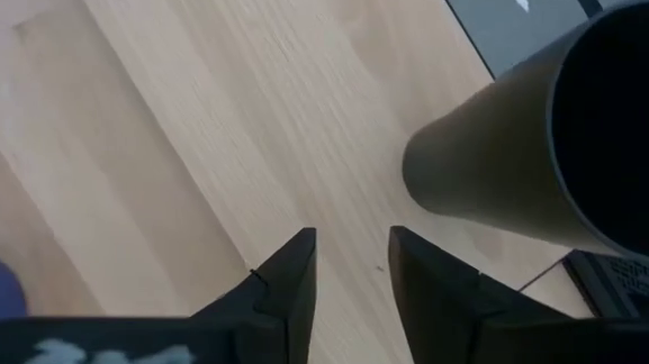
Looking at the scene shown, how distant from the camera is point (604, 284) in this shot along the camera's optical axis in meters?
0.271

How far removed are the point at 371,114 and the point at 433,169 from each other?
2.39 inches

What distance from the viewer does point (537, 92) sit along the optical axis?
0.331ft

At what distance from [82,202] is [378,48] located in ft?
0.714

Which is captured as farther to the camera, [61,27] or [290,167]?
[61,27]

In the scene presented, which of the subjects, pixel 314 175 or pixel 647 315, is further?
pixel 647 315

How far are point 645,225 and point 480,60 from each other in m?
0.148

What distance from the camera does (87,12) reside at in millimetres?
243

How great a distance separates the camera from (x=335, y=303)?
0.698 feet

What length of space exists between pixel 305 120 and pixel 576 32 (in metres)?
0.142

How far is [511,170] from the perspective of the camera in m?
0.116

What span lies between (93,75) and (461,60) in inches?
9.66

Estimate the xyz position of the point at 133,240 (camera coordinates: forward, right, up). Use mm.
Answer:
(240, -129, -40)

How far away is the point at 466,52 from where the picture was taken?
233 mm

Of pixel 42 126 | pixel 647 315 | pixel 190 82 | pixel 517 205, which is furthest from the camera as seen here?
pixel 647 315

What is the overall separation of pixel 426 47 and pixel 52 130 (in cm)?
25.2

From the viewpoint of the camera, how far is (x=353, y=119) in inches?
8.64

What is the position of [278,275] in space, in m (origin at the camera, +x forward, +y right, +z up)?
(0.072, -0.009, -0.019)

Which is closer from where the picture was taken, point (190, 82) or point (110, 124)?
point (190, 82)

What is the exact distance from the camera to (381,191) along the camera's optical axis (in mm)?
220

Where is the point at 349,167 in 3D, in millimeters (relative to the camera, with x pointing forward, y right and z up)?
(218, 15, 8)

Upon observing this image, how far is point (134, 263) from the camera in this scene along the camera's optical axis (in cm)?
24.0

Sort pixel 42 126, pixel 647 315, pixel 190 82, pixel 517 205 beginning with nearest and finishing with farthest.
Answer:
pixel 517 205, pixel 190 82, pixel 42 126, pixel 647 315
